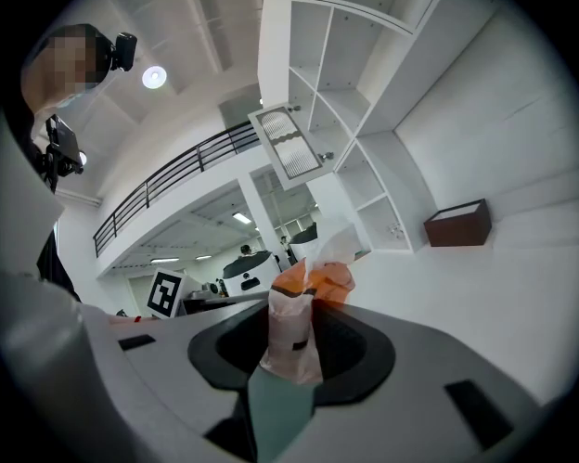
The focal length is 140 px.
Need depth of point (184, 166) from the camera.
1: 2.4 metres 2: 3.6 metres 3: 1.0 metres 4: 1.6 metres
1

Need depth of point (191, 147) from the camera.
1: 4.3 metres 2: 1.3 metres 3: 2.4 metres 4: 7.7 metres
3

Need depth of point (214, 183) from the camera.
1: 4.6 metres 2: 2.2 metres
2

